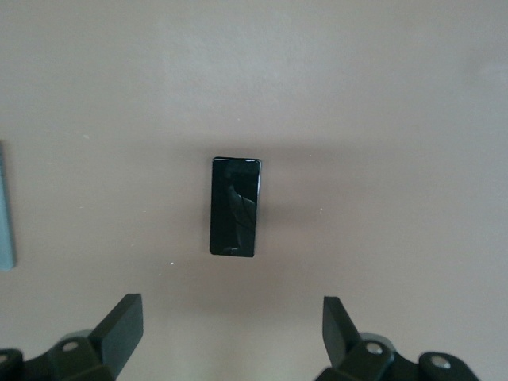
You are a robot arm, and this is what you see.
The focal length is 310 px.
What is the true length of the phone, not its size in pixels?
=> 15.5 centimetres
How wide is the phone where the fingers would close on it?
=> 7.1 centimetres
